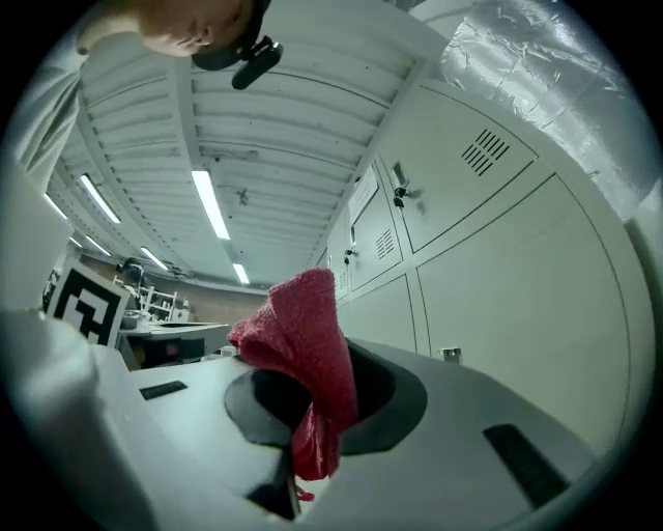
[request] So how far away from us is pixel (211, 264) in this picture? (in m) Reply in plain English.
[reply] The depth of pixel (211, 264) is 3.29 metres.
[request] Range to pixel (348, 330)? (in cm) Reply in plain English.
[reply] The camera sees pixel (348, 330) at a depth of 50 centimetres.
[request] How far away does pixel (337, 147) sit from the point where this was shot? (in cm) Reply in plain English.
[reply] Pixel (337, 147) appears at a camera distance of 135 centimetres.
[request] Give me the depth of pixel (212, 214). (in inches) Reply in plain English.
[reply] From where the picture was taken, pixel (212, 214) is about 63 inches away.
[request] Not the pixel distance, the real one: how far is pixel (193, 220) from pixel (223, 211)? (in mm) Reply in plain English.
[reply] Going straight from pixel (193, 220) to pixel (223, 211) covers 607 millimetres.
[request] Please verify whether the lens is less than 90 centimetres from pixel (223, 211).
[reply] no
